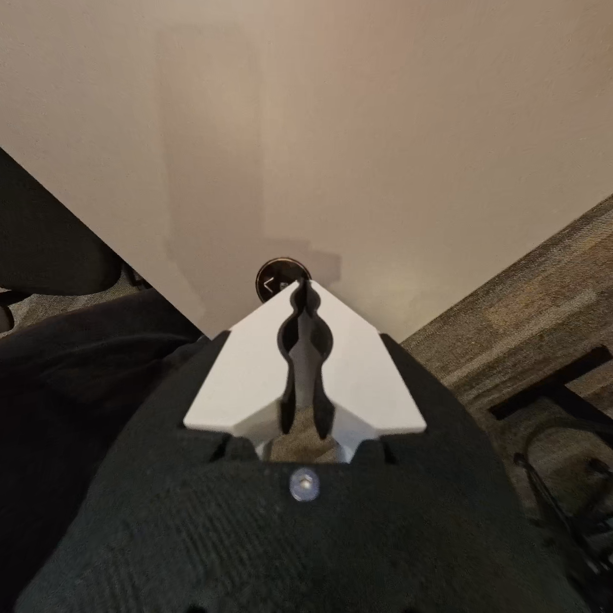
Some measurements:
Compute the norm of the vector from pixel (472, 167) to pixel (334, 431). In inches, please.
5.7 in
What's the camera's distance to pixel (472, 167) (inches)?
5.2 in
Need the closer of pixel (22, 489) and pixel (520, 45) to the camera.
pixel (520, 45)
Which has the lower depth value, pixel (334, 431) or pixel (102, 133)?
pixel (334, 431)
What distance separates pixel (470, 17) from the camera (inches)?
4.4 in
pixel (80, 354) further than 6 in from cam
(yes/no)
yes
